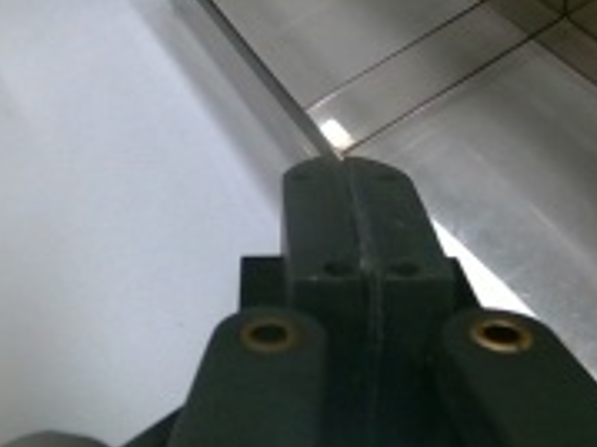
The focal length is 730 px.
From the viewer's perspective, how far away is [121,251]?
14.8 centimetres

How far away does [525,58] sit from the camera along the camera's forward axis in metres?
0.154

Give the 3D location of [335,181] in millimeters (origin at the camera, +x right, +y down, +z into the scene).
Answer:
(5, -6, 96)

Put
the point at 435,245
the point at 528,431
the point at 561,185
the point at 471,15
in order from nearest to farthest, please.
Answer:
the point at 528,431 < the point at 435,245 < the point at 561,185 < the point at 471,15

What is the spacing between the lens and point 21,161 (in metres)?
0.169

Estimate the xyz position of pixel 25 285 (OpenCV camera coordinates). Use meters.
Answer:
(-0.056, 0.013, 0.148)

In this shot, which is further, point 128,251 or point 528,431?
point 128,251

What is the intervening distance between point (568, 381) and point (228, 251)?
88 mm

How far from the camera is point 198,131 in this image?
0.531 ft

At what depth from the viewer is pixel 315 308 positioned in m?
0.076

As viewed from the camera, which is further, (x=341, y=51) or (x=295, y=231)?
(x=341, y=51)

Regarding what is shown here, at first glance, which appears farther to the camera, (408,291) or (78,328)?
(78,328)

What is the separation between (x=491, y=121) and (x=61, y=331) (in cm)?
9.4

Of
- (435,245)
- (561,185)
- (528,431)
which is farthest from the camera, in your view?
(561,185)

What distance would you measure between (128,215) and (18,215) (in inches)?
1.07

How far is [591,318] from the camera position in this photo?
12.0 centimetres

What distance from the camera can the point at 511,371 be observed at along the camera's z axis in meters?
0.063

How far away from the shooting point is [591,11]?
0.155 metres

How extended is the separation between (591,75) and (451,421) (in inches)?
3.94

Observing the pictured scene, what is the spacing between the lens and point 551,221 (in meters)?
0.131

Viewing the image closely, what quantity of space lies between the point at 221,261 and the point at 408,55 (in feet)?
0.208

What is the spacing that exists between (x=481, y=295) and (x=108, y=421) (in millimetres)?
68

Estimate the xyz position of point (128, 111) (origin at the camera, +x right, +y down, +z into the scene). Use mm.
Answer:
(-41, -27, 170)
